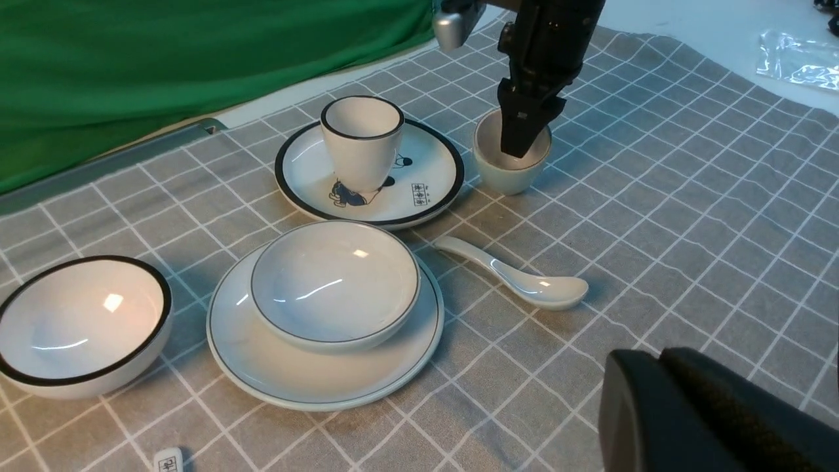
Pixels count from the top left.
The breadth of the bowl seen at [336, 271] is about 12.3 cm.
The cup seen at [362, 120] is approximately 6.8 cm in width.
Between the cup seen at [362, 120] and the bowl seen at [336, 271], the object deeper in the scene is the cup.
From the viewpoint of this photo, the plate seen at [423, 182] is 60.9 cm away.
